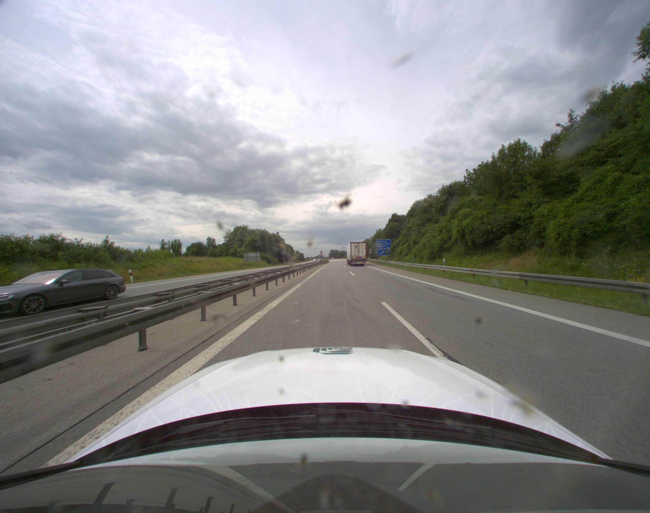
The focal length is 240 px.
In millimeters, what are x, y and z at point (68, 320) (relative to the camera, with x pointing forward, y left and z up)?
(4099, 4407, -1086)

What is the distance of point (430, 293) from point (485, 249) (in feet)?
55.8

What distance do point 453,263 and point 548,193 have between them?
9.94 metres

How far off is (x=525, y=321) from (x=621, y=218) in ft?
37.0

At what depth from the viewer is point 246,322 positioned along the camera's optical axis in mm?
5846

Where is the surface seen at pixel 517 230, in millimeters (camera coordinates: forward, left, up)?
(19501, -15110, 1979)

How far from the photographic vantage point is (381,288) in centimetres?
1166

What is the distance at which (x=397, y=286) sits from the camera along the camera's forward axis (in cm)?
1240

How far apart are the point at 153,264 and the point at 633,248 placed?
39144 mm

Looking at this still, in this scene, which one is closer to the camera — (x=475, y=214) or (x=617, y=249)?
(x=617, y=249)

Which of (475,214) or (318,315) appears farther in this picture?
(475,214)

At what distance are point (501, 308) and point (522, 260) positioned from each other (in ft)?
43.7

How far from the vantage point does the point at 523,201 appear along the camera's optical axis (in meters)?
18.0

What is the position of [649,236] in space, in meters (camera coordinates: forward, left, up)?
(11.48, -15.10, 0.85)

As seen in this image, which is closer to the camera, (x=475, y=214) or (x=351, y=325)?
(x=351, y=325)

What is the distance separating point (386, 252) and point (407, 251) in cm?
1300

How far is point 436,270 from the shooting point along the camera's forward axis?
72.7ft

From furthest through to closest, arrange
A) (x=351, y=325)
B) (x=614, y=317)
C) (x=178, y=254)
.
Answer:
(x=178, y=254)
(x=614, y=317)
(x=351, y=325)

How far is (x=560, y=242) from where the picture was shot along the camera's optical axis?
13705mm

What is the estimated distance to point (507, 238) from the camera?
18.4 m

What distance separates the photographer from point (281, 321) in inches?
232

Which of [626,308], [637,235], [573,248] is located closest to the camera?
[626,308]

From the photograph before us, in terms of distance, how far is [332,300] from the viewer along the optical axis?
28.2 feet
